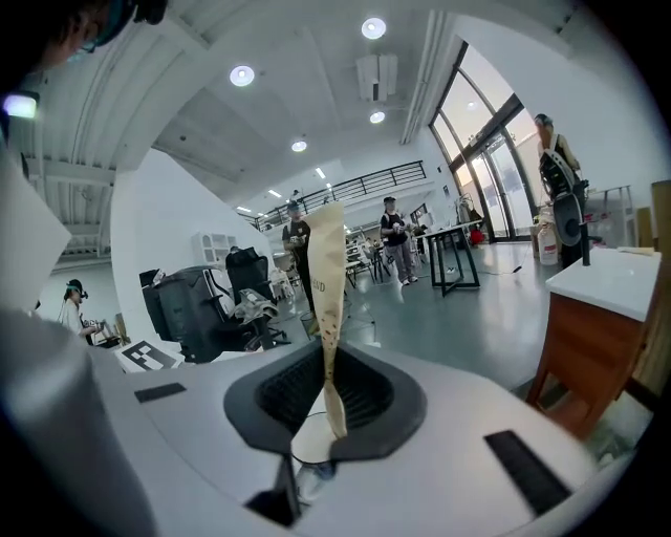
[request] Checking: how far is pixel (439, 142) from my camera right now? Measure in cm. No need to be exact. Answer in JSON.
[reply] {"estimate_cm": 390}
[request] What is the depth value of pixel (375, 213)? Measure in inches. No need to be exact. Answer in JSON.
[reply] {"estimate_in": 232}
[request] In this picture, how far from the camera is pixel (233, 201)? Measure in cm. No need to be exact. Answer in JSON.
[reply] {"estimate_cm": 660}
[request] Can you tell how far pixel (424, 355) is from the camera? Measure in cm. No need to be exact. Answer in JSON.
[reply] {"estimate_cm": 91}
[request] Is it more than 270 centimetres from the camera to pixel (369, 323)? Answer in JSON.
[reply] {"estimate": false}
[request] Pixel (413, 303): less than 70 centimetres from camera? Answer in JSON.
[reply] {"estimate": false}
